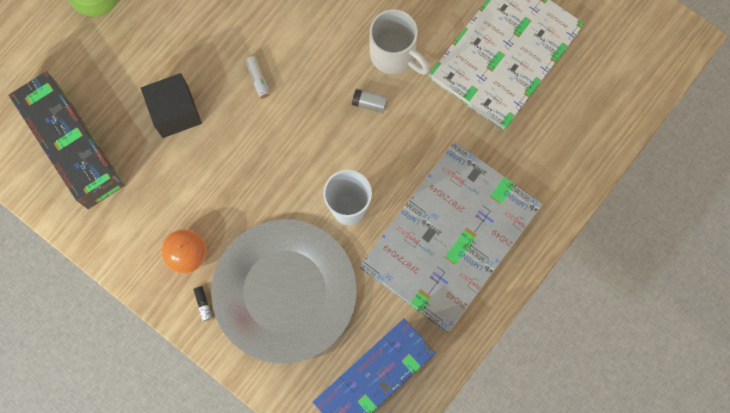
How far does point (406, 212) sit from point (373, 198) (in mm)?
61

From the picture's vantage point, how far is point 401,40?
61.70 inches

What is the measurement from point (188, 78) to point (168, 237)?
26.5 cm

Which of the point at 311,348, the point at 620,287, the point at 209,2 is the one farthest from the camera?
the point at 620,287

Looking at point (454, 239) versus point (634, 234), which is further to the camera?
point (634, 234)

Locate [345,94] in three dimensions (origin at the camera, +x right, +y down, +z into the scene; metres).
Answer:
(-0.030, -0.174, 1.554)

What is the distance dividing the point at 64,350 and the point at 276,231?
971 millimetres

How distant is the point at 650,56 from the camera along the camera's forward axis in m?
1.563

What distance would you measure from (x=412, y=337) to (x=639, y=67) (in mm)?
563

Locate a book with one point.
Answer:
[450,237]

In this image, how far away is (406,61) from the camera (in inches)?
60.05

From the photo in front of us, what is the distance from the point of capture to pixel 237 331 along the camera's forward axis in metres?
1.465

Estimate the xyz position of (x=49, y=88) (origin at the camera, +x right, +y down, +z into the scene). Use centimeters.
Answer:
(-46.7, -17.5, 148.9)

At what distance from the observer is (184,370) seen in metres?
2.238

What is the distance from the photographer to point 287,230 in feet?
4.908

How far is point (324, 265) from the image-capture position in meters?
1.489

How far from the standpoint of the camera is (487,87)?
5.027 feet
